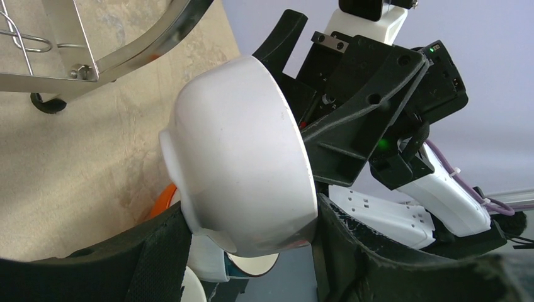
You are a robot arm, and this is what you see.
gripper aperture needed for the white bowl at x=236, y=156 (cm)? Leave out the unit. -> 5.6
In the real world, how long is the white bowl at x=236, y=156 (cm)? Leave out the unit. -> 8.7
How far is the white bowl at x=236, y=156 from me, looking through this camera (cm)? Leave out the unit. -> 10.3
